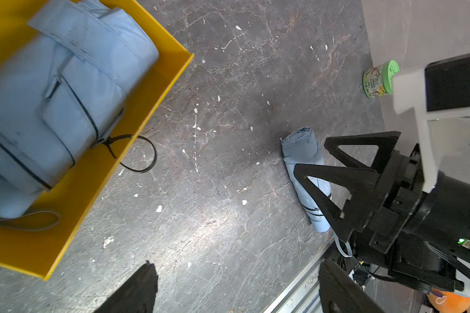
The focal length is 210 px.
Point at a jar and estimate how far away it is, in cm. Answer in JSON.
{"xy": [379, 80], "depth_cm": 45.5}
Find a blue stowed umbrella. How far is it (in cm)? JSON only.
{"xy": [46, 102], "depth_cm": 14.1}
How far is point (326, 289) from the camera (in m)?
0.089
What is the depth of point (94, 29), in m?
0.154
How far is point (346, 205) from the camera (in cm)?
17.4
